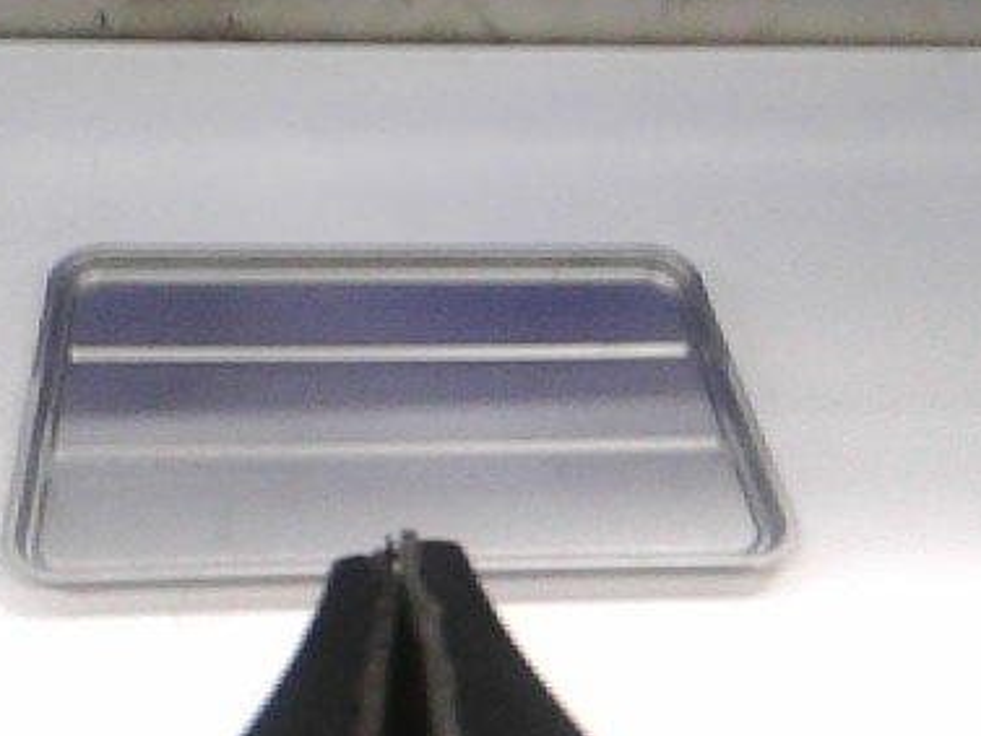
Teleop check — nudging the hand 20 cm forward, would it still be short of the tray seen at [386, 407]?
yes
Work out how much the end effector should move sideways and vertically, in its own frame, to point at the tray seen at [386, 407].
left: 0.2 cm and down: 11.3 cm
